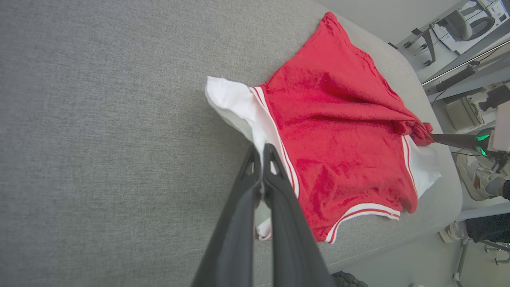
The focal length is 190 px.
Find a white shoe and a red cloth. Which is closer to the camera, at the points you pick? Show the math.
White shoe: pixel (470, 166), depth ≈ 96.7 cm
Red cloth: pixel (340, 114), depth ≈ 26.2 cm
Depths: 26.2 < 96.7
Closer to the camera: red cloth
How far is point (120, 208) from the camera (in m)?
0.142
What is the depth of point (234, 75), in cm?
21.7
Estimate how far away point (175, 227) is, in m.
0.156
